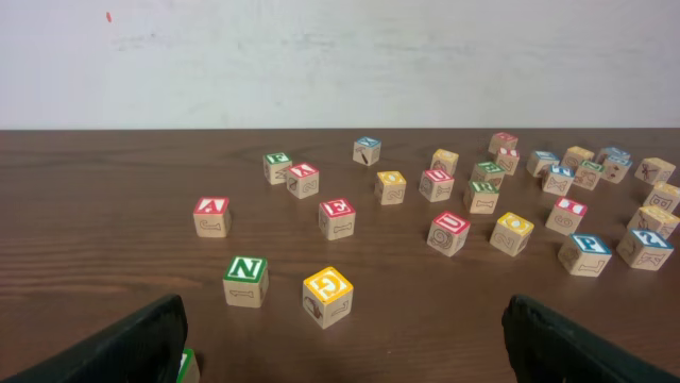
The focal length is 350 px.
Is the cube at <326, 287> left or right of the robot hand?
left
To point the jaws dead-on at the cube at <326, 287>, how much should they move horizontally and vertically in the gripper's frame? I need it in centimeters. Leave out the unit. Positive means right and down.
(-1.2, 11.5)
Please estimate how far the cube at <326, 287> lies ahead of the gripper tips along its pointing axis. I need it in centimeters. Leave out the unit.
14.0
